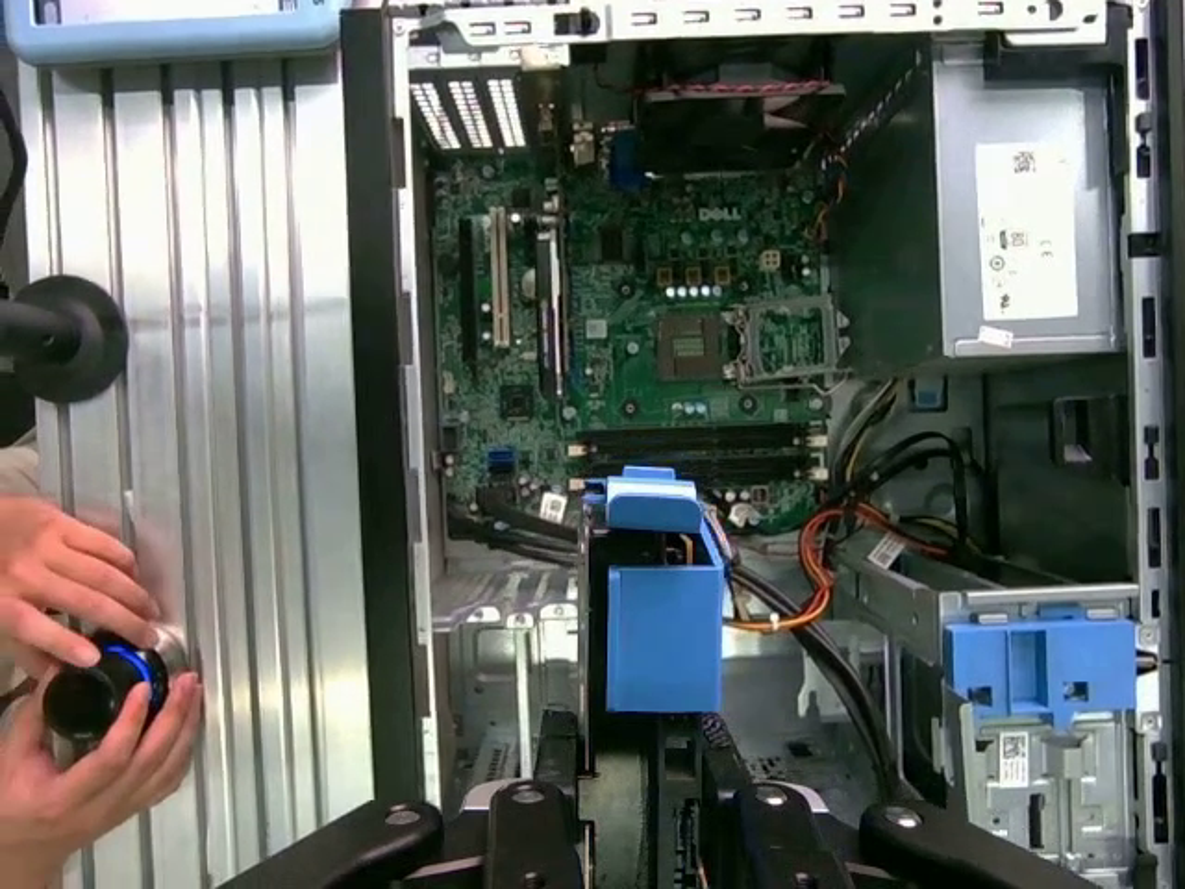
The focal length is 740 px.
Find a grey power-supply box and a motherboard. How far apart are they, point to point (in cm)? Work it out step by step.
Grey power-supply box: at (1008, 204), depth ≈ 32.4 cm
Motherboard: at (687, 336), depth ≈ 46.3 cm
Difference in the image plane ≈ 13.1 cm
Depth difference = 46.3 - 32.4 = 13.9 cm
Total distance = √(difference in the image plane² + depth difference²) = √(13.1² + 13.9²) = 19.1 cm
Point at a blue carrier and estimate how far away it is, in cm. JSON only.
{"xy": [663, 593], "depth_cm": 12.7}
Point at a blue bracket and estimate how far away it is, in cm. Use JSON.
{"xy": [1035, 669], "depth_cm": 32.1}
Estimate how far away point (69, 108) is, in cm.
47.7
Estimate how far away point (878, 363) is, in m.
0.400
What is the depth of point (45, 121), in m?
0.479
